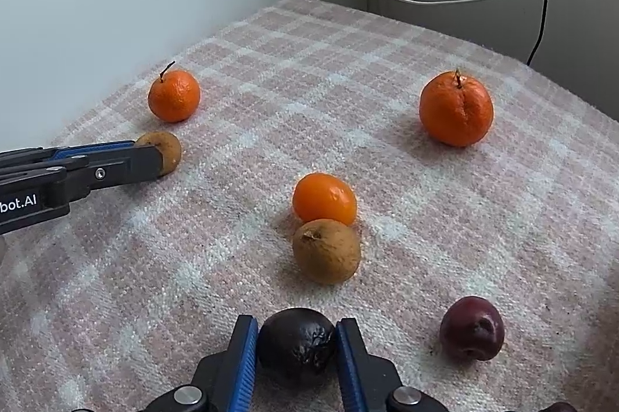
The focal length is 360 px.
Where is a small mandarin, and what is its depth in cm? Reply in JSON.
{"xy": [324, 198], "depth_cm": 14.8}
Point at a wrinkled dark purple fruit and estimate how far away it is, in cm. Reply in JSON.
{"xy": [296, 347], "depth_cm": 10.8}
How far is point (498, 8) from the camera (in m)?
0.279
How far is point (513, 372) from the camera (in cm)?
10.9
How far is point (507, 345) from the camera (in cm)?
11.6
